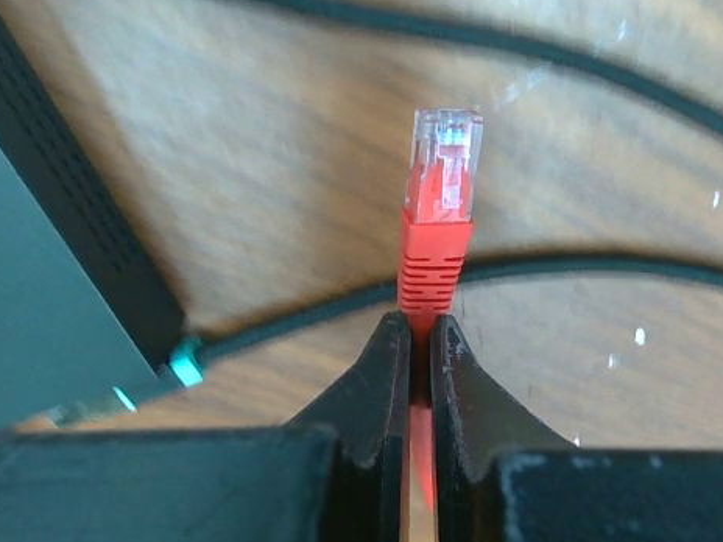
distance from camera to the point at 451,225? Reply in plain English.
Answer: Seen from the camera, the point at 451,225 lies at a depth of 11.9 cm.
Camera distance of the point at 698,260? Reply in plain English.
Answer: The camera is separated from the point at 698,260 by 16.0 cm.
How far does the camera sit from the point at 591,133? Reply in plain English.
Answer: The point at 591,133 is at a depth of 14.5 cm.
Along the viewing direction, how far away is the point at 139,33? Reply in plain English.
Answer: As far as I can tell, the point at 139,33 is 13.8 cm from the camera.
